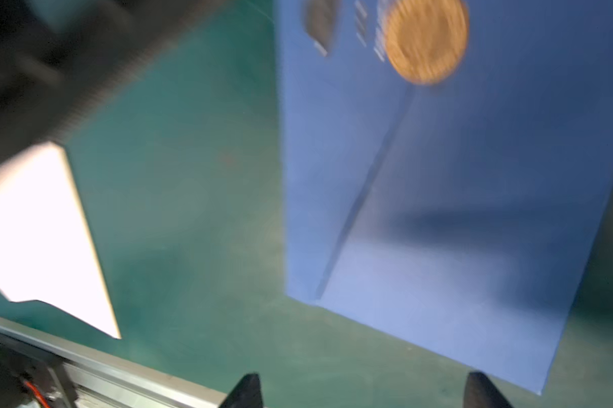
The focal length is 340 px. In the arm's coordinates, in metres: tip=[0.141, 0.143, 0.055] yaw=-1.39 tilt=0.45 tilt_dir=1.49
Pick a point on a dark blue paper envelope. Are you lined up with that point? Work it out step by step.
Dark blue paper envelope: pixel (449, 261)
Spot straight below the gripper: (411, 298)
Offset right in the image ≈ 0.014 m
Offset up in the image ≈ 0.019 m
Image right, in the arm's axes = (cos(yaw), sin(yaw)) = (cos(-1.39), sin(-1.39)) = (0.180, -0.984)
Image up, in the arm's axes = (-sin(yaw), cos(yaw)) = (0.984, 0.180)
Move = offset right × image right + offset up × image up = 0.014 × (0.180, -0.984) + 0.019 × (0.984, 0.180) = (0.021, -0.010) m
Target = tip + move = (0.141, 0.143) + (0.021, -0.010) = (0.162, 0.133) m
Distance to move = √(0.021² + (-0.010)²) = 0.023 m
Lined up (within 0.02 m)? 0.023 ≥ 0.02, so no
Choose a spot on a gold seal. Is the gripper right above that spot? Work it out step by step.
Gold seal: pixel (425, 23)
Spot straight below the gripper: (411, 298)
Offset right in the image ≈ 0.000 m
Offset up in the image ≈ 0.093 m
Image right, in the arm's axes = (cos(yaw), sin(yaw)) = (cos(-1.39), sin(-1.39)) = (0.180, -0.984)
Image up, in the arm's axes = (-sin(yaw), cos(yaw)) = (0.984, 0.180)
Move = offset right × image right + offset up × image up = 0.000 × (0.180, -0.984) + 0.093 × (0.984, 0.180) = (0.092, 0.017) m
Target = tip + move = (0.141, 0.143) + (0.092, 0.017) = (0.233, 0.160) m
Distance to move = √(0.092² + 0.017²) = 0.094 m
Lined up (within 0.02 m)? 0.094 ≥ 0.02, so no
